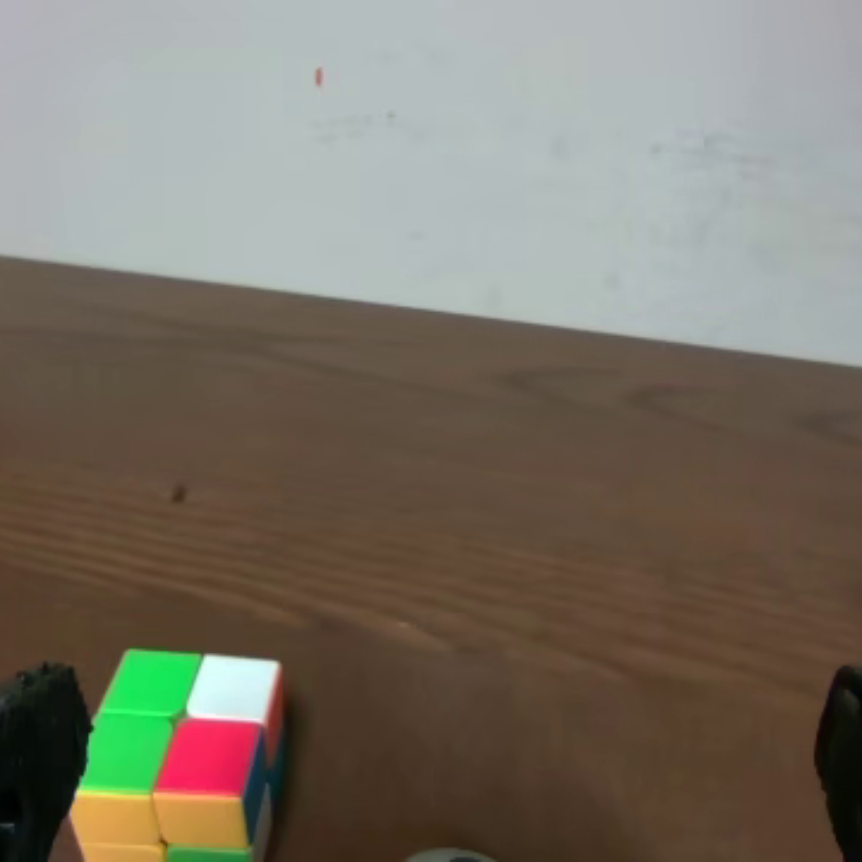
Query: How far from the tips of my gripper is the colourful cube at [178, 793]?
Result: Approximately 14.6cm.
